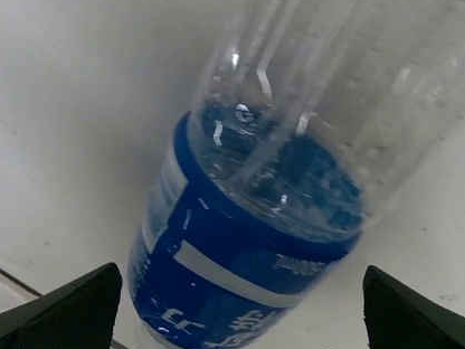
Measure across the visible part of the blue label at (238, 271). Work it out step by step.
Physical span ≈ 5.5 cm
Edges: (148, 209), (291, 308)
Apparent span = √((291 - 148)² + (308 - 209)²) = 174 px
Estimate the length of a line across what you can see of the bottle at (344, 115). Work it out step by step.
Physical span ≈ 8.4 cm
Edges: (238, 15), (408, 175)
Apparent span = √((408 - 238)² + (175 - 15)²) = 233 px
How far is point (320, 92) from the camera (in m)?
0.149
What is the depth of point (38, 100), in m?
0.165
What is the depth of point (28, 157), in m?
0.184
